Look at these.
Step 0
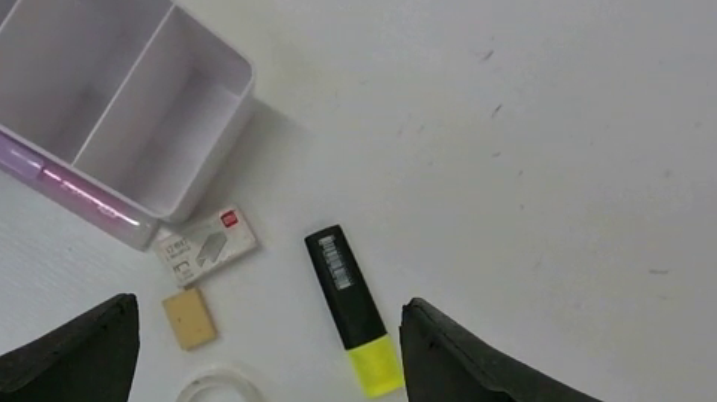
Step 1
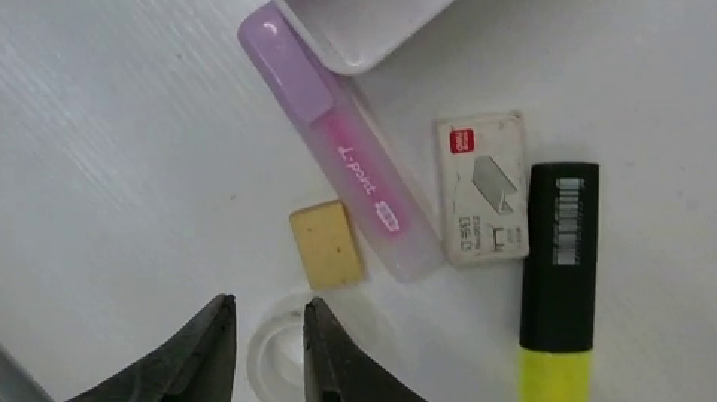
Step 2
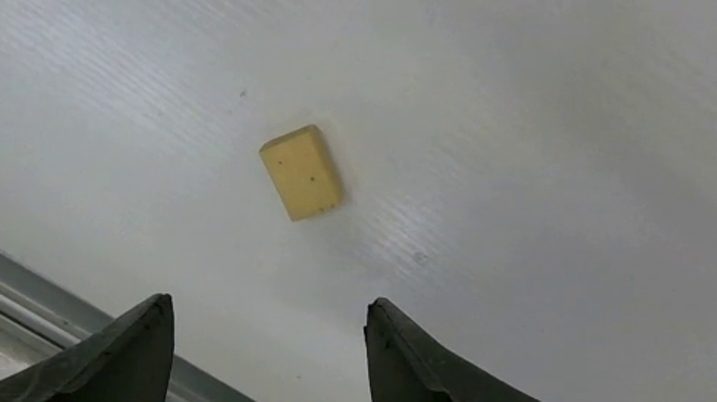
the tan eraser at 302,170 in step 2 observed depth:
22.6 cm
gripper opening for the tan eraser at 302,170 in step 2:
2.4 cm
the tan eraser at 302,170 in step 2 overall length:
3.4 cm
